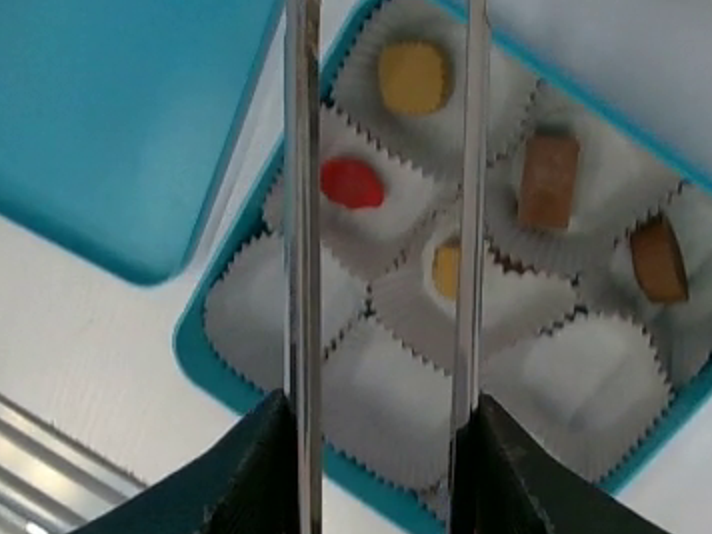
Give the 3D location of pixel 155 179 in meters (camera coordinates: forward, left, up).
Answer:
(0.375, 0.094, 0.041)

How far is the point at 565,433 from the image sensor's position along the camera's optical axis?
0.326 meters

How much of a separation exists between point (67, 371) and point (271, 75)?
0.196 meters

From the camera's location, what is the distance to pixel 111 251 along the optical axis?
1.287 feet

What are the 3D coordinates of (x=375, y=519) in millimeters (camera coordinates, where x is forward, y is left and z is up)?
(393, -10, -129)

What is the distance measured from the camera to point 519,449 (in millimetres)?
108

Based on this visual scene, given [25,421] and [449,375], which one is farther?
[25,421]

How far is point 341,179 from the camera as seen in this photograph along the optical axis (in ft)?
1.104

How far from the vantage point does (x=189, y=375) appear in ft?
1.080

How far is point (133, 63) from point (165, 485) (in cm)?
30.1

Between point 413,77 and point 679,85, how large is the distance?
4.07 inches

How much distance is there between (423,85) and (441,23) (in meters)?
0.024

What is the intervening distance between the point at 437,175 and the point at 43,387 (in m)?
0.254

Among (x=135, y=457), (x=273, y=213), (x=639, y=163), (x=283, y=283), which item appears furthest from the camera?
(x=135, y=457)

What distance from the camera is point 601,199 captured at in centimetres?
30.8

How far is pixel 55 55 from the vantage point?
37.2 cm

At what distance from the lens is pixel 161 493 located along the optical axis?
94 mm

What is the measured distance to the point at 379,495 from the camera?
0.339m

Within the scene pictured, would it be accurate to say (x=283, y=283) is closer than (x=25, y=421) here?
Yes

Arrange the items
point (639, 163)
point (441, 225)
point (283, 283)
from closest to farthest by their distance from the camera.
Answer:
1. point (639, 163)
2. point (441, 225)
3. point (283, 283)

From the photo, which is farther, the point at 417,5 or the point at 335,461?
the point at 335,461

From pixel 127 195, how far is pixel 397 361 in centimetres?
15.3

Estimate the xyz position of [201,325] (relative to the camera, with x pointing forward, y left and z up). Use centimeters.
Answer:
(35.2, 6.9, -2.6)
